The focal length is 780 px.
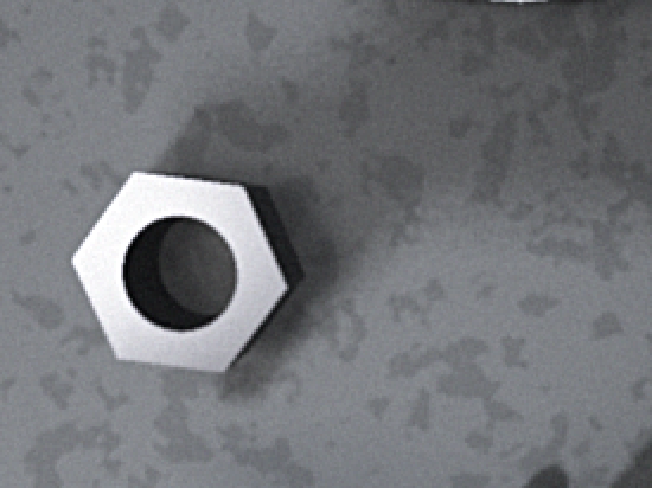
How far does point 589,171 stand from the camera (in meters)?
0.14

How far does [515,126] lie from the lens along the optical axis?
0.466 feet

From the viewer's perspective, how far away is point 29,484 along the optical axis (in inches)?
6.48

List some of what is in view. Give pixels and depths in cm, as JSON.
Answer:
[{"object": "nut", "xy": [143, 290], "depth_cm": 14.7}]

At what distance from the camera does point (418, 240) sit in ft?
0.48

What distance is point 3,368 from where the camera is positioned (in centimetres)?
16.3

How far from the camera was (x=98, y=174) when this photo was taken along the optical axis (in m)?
0.16

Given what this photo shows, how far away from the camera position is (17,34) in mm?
157
